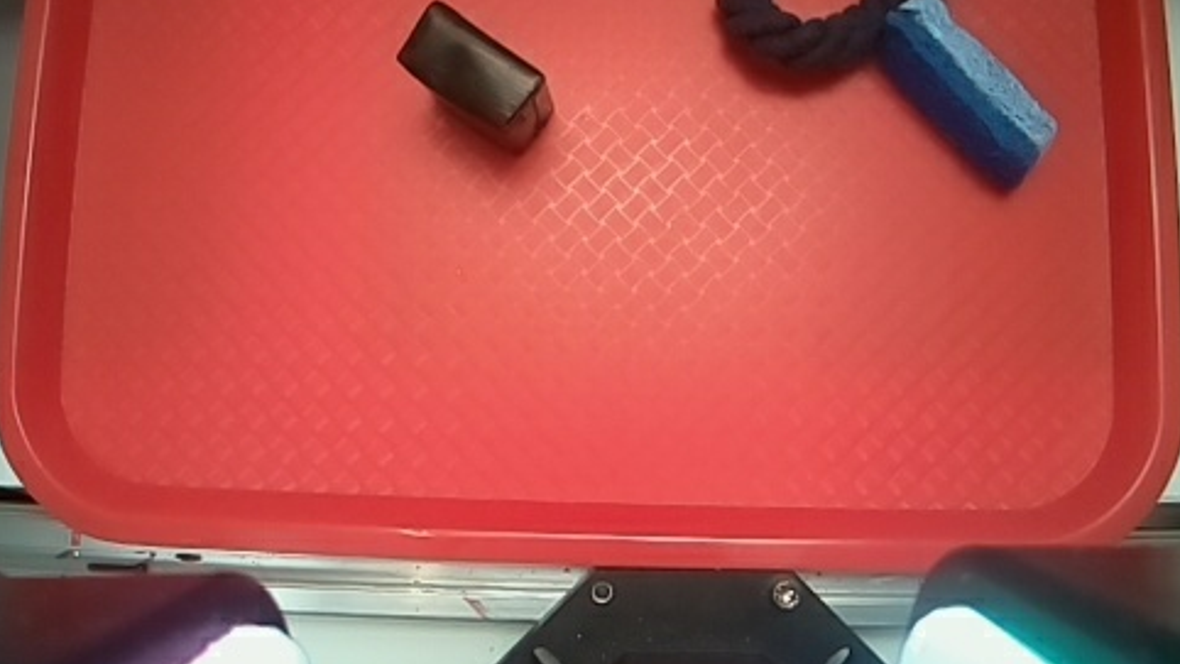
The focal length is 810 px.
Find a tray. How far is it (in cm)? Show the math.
Location: (564, 496)
Opposite edges: (13, 154), (1171, 154)
Apparent size = 1171 - 13 = 1158 px
Physical size ≈ 41.0 cm
Depth = focal length · physical size / apparent size = 810 · 41.0 / 1158 = 28.7 cm
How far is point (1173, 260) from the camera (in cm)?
26.1
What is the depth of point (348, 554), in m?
0.27
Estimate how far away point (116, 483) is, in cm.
28.7
